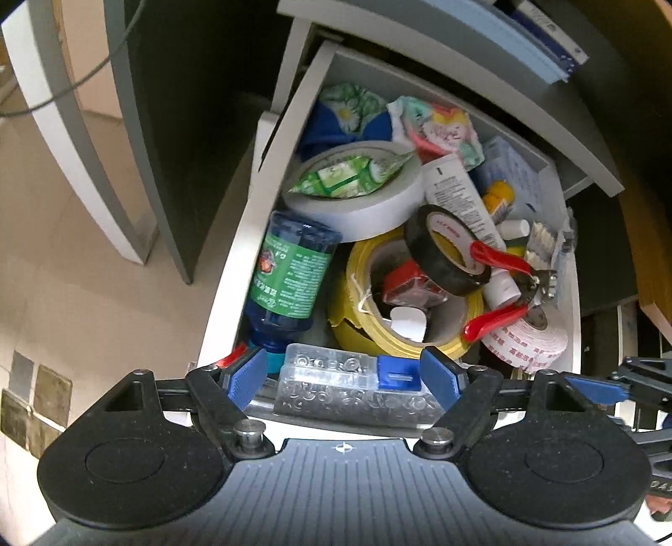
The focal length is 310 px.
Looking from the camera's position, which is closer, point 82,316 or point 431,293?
point 431,293

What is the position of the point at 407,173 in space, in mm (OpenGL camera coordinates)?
(42, 69, -203)

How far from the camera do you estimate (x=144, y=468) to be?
46mm

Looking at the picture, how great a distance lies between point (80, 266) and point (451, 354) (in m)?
0.76

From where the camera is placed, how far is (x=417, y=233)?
7.57 inches

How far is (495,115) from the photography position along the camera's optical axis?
307 mm

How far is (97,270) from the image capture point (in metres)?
0.55

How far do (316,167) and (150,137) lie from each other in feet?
0.53

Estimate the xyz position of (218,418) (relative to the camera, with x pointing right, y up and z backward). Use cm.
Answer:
(-3.2, -3.6, -6.9)

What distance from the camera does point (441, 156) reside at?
25.8 centimetres

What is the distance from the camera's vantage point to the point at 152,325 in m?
0.57

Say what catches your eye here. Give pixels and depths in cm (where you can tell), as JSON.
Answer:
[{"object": "blue bottle", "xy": [290, 276], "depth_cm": 16.7}, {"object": "white drawer", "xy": [235, 269], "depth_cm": 16.5}, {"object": "desk leg", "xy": [84, 139]}]

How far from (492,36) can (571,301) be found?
0.29m

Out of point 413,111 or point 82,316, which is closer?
point 413,111

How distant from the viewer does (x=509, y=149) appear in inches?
12.21

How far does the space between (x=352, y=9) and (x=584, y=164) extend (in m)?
0.27

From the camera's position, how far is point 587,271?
0.40 metres
